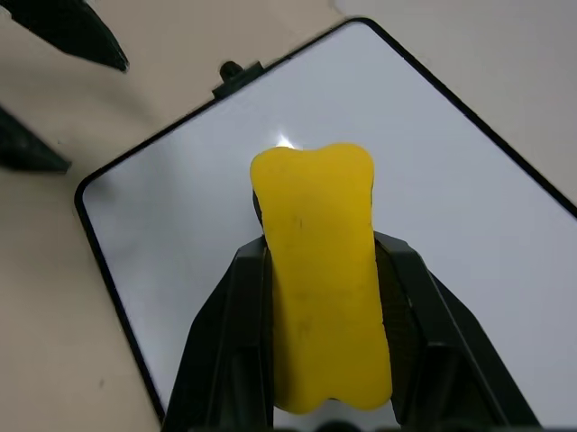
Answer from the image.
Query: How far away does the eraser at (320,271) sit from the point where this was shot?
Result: 8.4 cm
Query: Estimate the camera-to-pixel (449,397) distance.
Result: 6.4 cm
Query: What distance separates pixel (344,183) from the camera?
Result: 9.3 cm
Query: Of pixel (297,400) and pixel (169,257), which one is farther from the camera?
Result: pixel (169,257)
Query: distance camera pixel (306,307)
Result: 8.2 cm
